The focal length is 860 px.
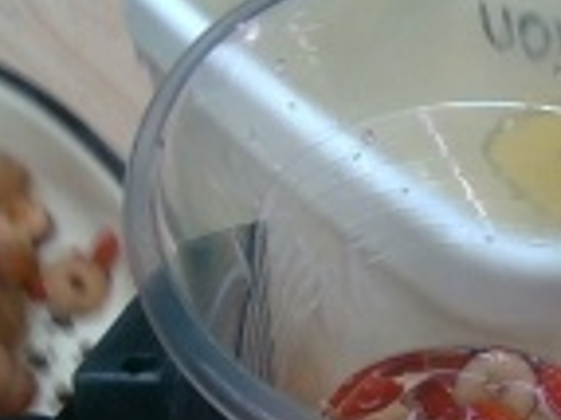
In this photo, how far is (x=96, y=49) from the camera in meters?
0.459

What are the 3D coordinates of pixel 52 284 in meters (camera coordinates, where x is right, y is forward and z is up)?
(-0.048, 0.194, -0.017)

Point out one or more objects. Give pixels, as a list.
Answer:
- clear cup (535, 370)

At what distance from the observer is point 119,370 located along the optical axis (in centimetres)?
7.3

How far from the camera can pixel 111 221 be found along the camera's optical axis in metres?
0.198

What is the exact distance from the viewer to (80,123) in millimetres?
205

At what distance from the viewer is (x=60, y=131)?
204 mm

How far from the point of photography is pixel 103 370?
0.073 meters

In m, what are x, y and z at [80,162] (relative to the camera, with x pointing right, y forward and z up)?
(-0.044, 0.200, 0.010)

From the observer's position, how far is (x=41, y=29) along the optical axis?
47.4cm

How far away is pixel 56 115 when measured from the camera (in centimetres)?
20.7
